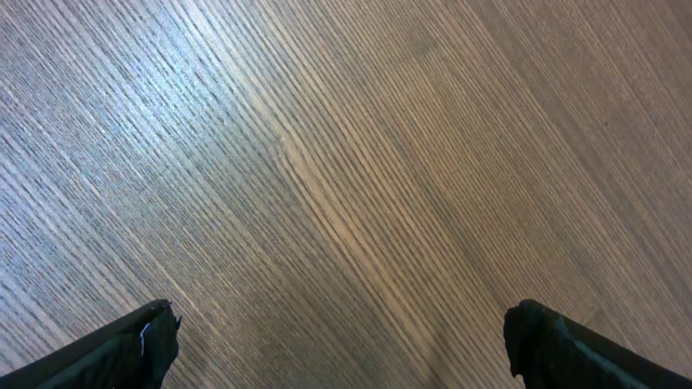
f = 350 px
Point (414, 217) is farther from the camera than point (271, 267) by 0.021 meters.
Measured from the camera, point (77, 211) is 0.122 meters away.
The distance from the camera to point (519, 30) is 0.195 meters.
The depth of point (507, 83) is 0.188 meters.
